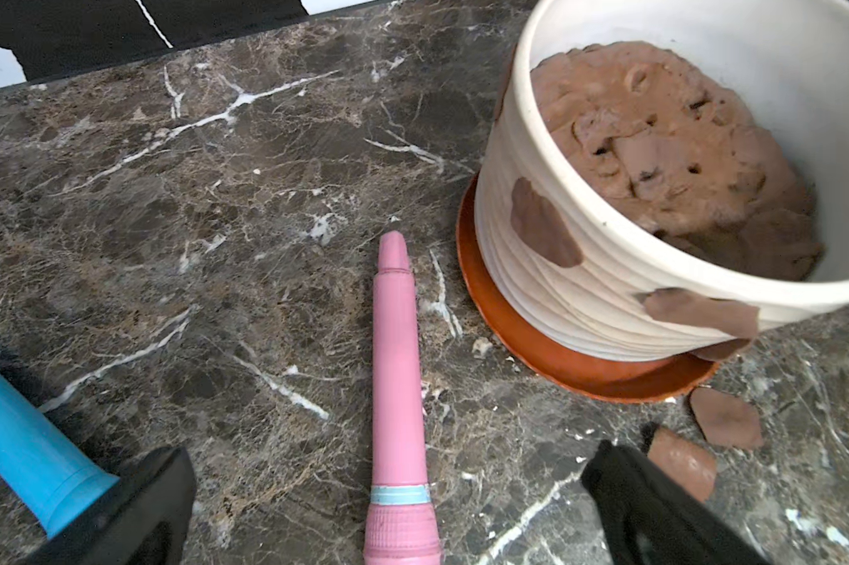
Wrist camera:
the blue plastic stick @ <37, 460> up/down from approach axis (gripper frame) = 15.1 centimeters down
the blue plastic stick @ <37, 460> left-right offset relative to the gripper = 21.9 centimeters to the left
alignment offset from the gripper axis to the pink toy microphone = 0.5 centimeters to the right, 16.3 centimeters down
